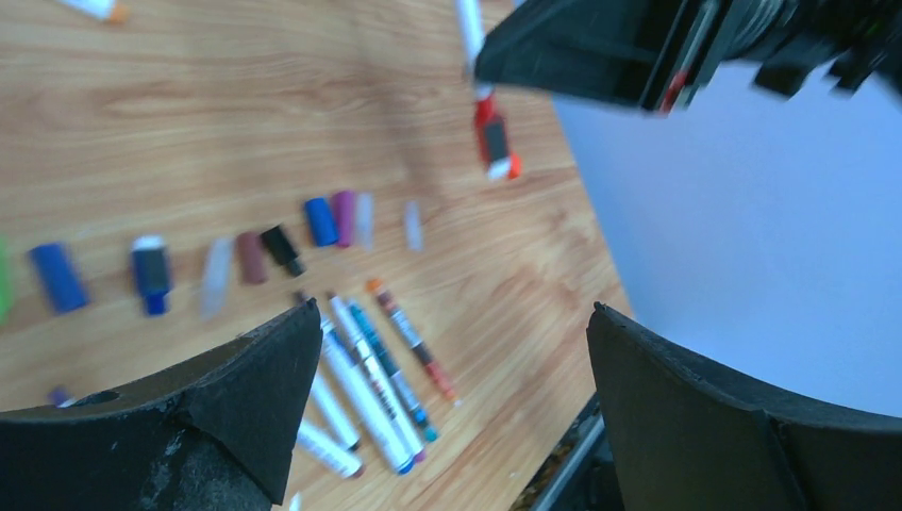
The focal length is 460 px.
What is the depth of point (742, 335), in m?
0.647
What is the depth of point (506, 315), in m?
0.448
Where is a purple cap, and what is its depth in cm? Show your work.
Pixel: (346, 197)
Opposite edges: (344, 191), (344, 247)
Span in pixels = 247 − 191 = 56 px
Real span ≈ 4.1 cm
Distance from the camera = focal length × real span / span in pixels = 460 × 4.1 / 56 = 33.7 cm
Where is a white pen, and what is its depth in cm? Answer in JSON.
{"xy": [346, 433], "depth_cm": 28.2}
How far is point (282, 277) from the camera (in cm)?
28.7
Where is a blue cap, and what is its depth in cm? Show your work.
Pixel: (67, 295)
Opposite edges: (42, 245), (74, 310)
Span in pixels = √((74 − 42)² + (310 − 245)²) = 72 px
Real span ≈ 3.1 cm
Distance from the camera = focal length × real span / span in pixels = 460 × 3.1 / 72 = 19.8 cm
